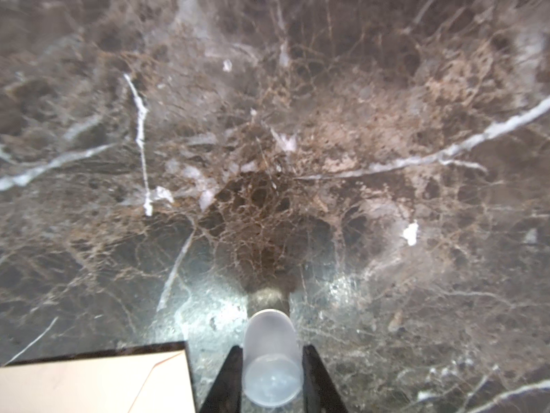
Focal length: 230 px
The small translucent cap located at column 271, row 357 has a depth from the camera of 8.9cm.
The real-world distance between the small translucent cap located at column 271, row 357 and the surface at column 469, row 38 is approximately 15.0cm.
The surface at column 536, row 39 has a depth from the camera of 10.4cm.
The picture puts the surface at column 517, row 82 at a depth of 10.7cm.
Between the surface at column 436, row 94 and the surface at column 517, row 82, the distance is 3.8cm.
